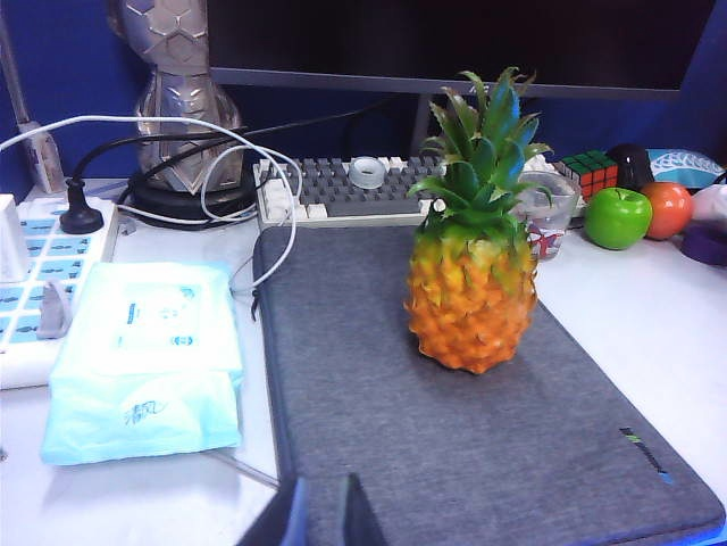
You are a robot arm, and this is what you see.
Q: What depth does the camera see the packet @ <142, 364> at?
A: Its depth is about 34 cm.
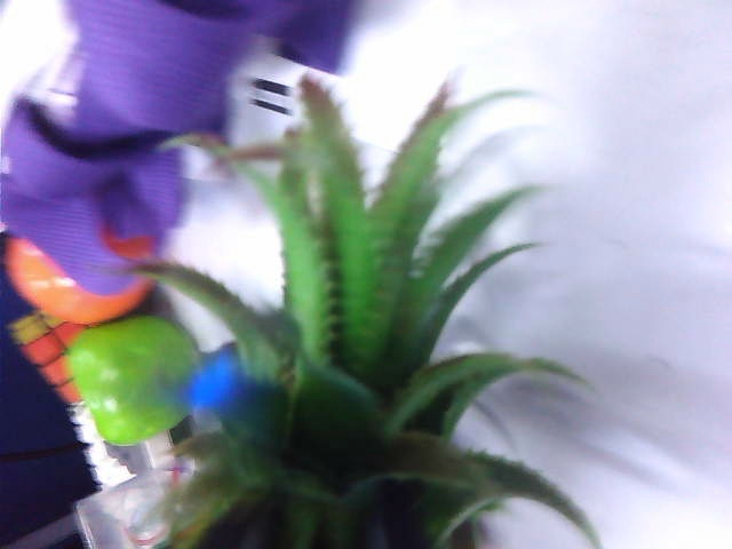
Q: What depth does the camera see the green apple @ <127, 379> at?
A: Its depth is about 30 cm.
